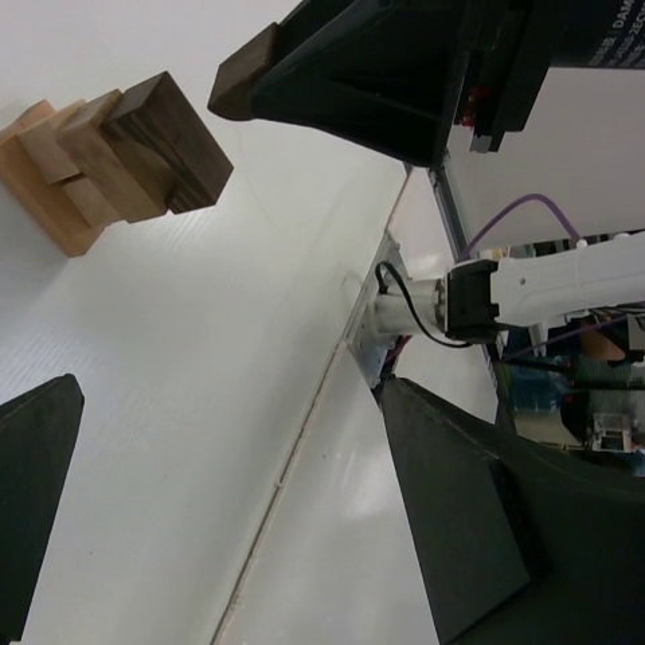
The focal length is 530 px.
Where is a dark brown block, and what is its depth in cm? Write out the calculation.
Pixel: (156, 117)
Endpoints: (127, 92), (208, 206)
Span in pixels = sqrt((208 - 127)^2 + (206 - 92)^2) = 140 px
Real span: about 6.5 cm
Depth = focal length * real span / span in pixels = 530 * 6.5 / 140 = 24.6 cm
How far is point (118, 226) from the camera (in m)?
0.34
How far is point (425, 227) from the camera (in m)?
0.81
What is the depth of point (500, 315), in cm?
52.8
